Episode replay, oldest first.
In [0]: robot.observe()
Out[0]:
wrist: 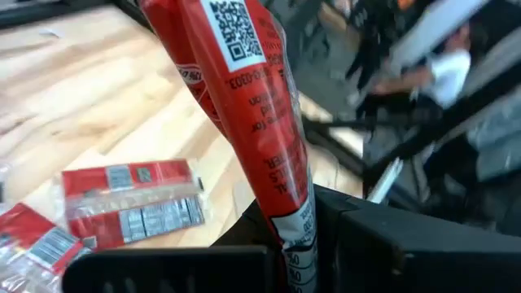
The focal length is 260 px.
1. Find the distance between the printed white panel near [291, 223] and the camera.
65 mm.
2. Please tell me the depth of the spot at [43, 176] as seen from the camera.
329 mm.
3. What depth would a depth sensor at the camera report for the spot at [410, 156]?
597 mm.
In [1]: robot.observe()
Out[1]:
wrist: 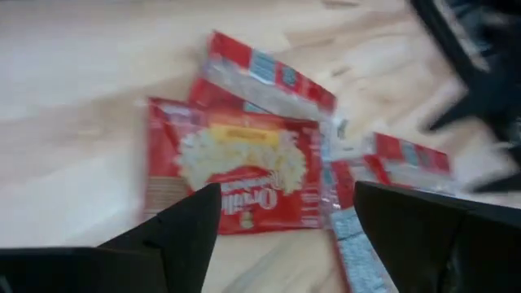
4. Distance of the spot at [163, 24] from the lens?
281 mm.
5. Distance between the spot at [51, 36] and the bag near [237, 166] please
190 mm.
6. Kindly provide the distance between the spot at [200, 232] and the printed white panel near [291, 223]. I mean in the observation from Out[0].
349 mm.
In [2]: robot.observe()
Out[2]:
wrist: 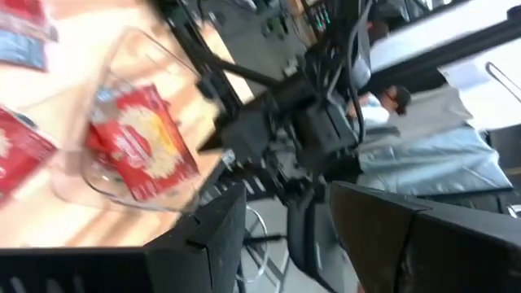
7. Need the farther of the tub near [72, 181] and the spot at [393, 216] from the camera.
The tub near [72, 181].
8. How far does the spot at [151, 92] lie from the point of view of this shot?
511 mm.
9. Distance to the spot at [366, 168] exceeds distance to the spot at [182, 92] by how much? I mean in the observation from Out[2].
2556 mm.
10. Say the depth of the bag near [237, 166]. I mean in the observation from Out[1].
232 mm.
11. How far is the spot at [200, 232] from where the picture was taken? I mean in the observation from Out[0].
384 mm.
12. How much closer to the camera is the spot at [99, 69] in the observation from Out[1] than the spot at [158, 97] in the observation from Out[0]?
284 mm.
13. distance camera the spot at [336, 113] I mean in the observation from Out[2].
313 mm.
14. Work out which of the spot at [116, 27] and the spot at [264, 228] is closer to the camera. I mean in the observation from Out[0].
The spot at [264, 228].
